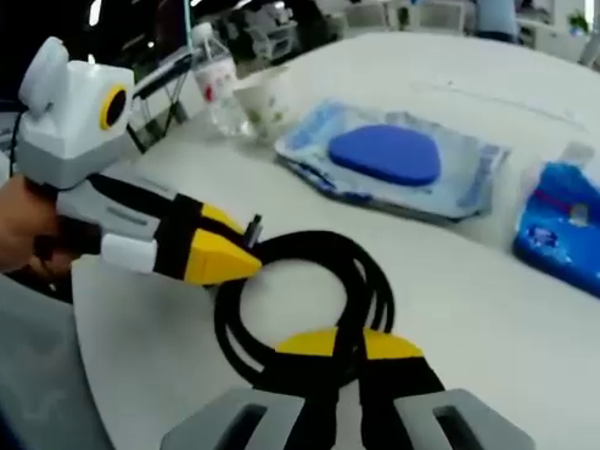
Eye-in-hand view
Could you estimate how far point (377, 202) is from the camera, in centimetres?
about 18.2 cm

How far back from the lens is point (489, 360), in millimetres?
about 92 mm

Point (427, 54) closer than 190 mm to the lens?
nope

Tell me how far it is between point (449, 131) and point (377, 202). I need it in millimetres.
about 113 mm

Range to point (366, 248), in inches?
about 6.5 in

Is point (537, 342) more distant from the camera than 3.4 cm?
yep

